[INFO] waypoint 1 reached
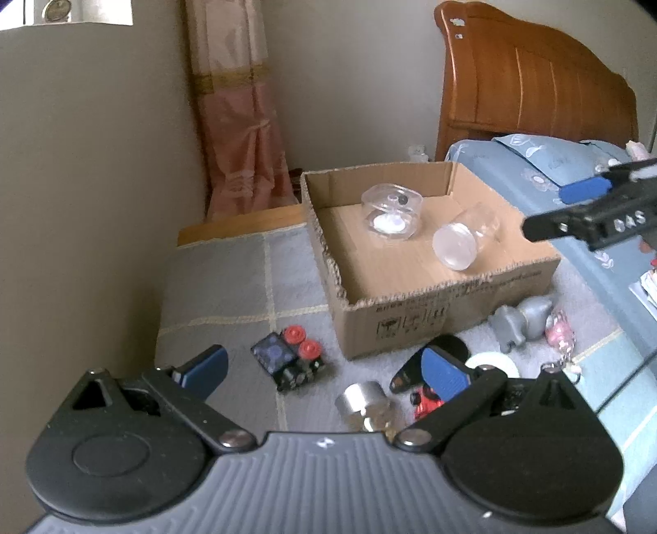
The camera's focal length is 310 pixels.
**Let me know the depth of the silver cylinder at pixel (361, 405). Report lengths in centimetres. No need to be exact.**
21

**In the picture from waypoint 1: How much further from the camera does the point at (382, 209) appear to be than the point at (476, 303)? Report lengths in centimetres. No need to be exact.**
11

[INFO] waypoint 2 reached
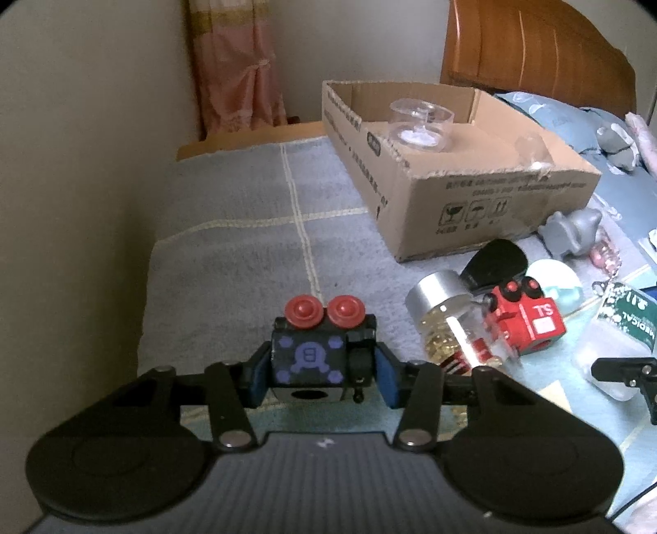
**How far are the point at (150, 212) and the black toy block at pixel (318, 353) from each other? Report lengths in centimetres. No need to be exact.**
36

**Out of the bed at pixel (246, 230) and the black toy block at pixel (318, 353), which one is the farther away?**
bed

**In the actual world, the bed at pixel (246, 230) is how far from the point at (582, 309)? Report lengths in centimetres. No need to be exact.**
30

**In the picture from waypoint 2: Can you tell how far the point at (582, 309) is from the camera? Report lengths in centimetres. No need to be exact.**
20

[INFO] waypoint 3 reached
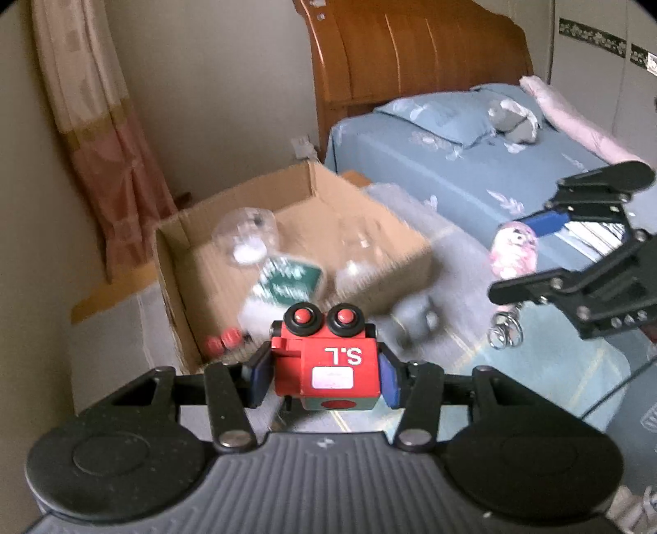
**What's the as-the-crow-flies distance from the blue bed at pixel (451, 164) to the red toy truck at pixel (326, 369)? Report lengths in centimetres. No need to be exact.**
84

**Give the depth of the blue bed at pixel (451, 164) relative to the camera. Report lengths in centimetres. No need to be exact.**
79

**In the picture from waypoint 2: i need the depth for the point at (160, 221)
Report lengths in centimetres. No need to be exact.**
25

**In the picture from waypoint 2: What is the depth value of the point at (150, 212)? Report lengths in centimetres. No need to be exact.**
37

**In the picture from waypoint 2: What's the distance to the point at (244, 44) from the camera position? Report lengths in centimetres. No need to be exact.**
61

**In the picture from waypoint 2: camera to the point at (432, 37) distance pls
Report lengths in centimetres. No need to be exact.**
91

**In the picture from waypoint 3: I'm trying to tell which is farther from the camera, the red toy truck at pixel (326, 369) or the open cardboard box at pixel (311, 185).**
open cardboard box

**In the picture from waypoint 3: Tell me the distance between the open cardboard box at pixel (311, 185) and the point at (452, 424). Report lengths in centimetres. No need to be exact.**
38

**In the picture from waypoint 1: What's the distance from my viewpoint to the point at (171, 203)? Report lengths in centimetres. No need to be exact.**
55

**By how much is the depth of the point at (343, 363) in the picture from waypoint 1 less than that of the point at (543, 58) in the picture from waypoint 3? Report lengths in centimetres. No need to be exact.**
143

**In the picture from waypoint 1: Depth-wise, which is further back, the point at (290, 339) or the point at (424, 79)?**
point at (424, 79)

